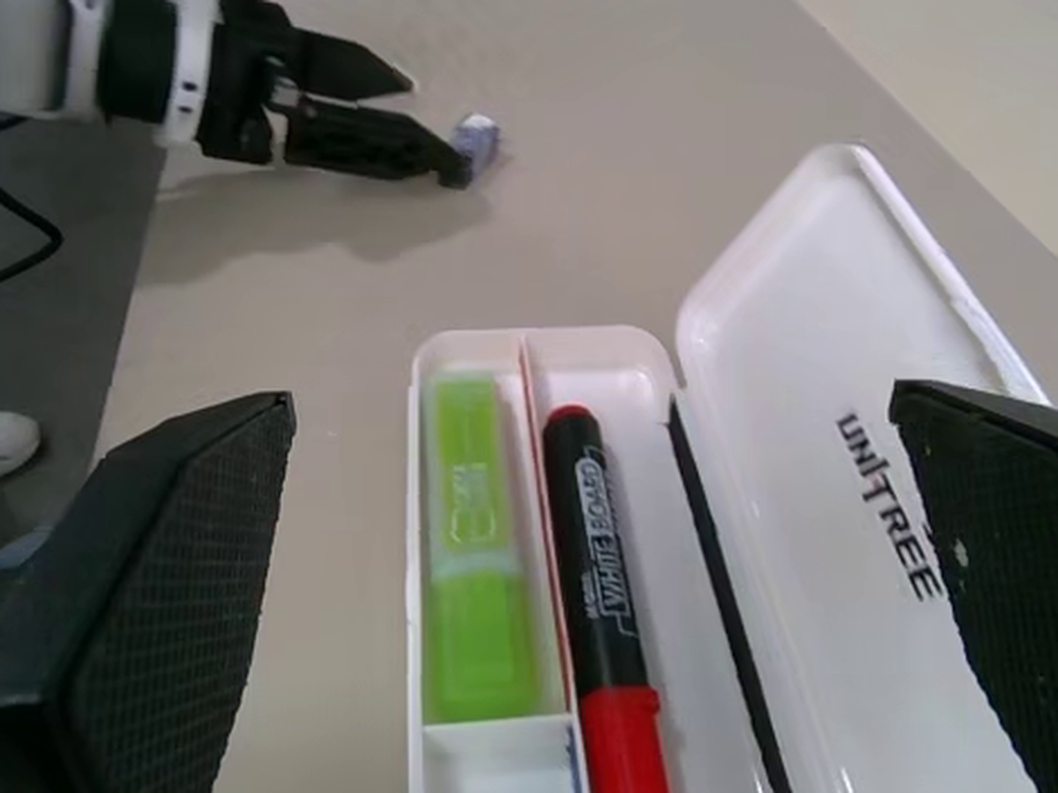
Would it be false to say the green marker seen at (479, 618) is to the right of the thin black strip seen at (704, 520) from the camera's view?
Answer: Yes
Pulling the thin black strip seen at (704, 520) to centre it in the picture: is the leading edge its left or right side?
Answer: Left
